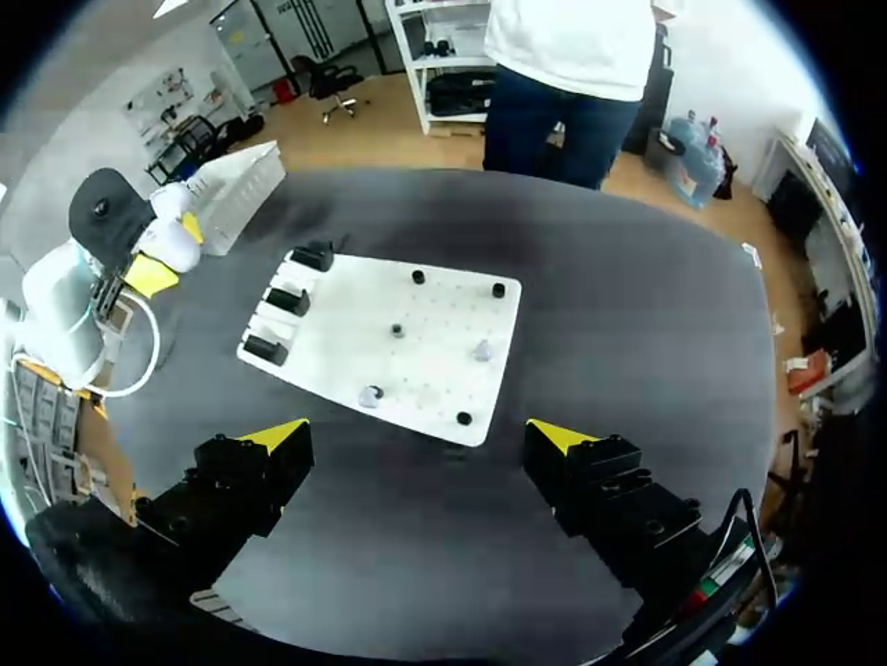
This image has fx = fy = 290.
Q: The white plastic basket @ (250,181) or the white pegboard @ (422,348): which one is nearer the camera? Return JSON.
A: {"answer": "white pegboard"}
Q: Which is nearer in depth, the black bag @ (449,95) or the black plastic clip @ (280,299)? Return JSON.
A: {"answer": "black plastic clip"}
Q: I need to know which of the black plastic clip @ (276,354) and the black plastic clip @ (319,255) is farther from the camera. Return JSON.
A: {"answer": "black plastic clip @ (319,255)"}
